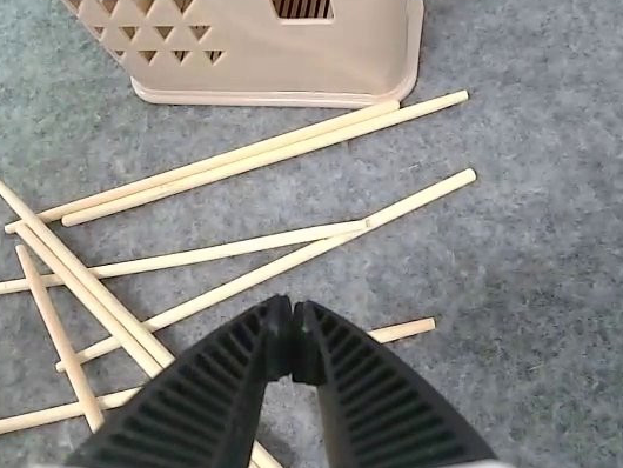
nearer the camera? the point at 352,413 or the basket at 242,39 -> The point at 352,413.
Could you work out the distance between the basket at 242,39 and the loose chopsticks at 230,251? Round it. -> 9 centimeters.
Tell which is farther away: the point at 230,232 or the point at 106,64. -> The point at 106,64.
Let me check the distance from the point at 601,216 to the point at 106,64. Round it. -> 25 centimeters.
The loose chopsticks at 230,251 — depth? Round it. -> 23 centimeters.
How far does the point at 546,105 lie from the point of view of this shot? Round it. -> 23 centimeters.
